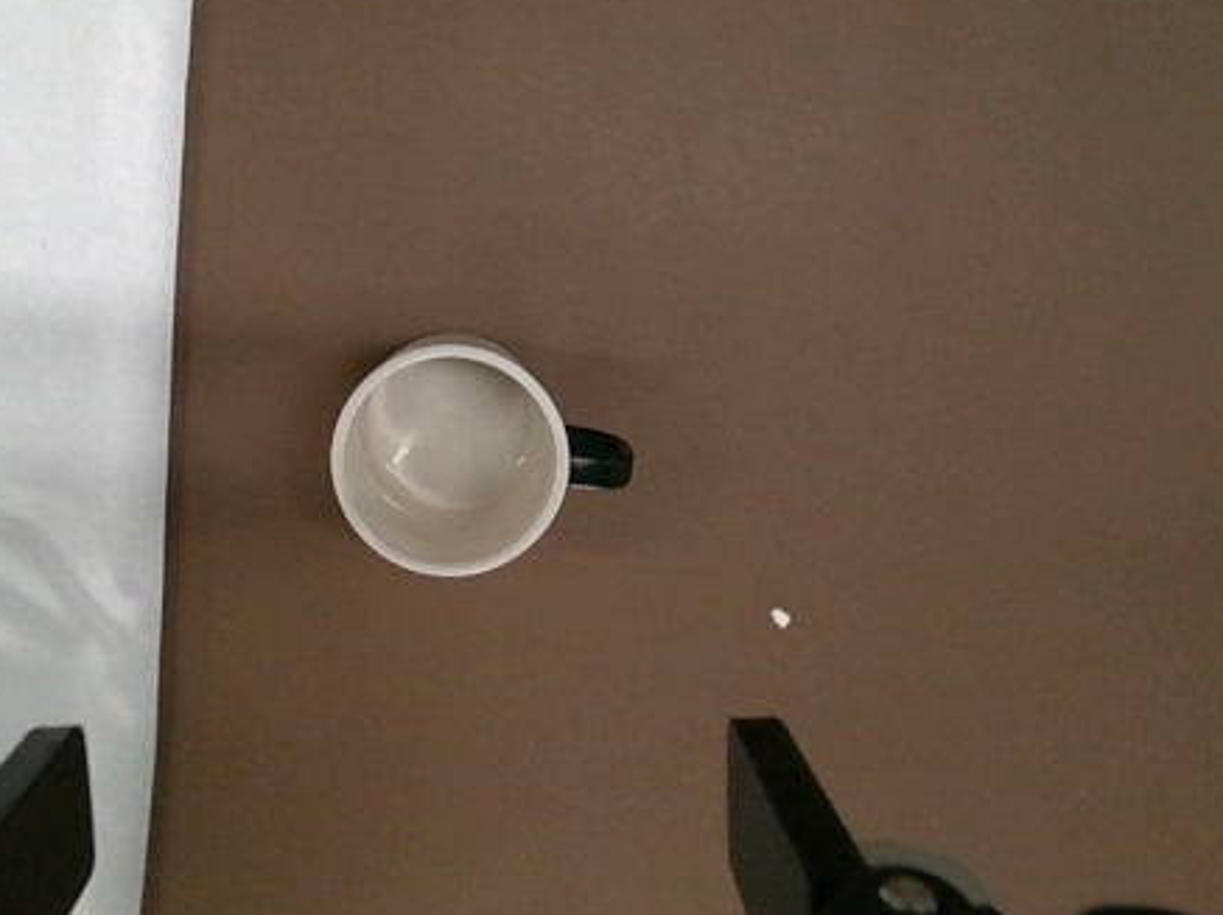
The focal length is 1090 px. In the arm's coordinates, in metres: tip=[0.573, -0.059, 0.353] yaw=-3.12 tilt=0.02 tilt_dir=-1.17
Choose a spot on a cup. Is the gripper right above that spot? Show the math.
Cup: pixel (460, 457)
Going straight down, the gripper lands at: (457, 395)
Gap right in the picture ≈ 0.000 m
Gap up in the picture ≈ -0.029 m
Picture right, in the arm's axes = (cos(yaw), sin(yaw)) = (cos(-3.12), sin(-3.12)) = (-1.000, -0.022)
Picture up, in the arm's axes = (-sin(yaw), cos(yaw)) = (0.022, -1.000)
Move = gap right × picture right + gap up × picture up = 0.000 × (-1.000, -0.022) + (-0.029) × (0.022, -1.000) = (-0.001, 0.029) m
New position = tip + move = (0.573, -0.059) + (-0.001, 0.029) = (0.572, -0.030) m
Length of the move = √((-0.001)² + 0.029²) = 0.029 m
Lined up (within 0.02 m)? 0.029 ≥ 0.02, so no
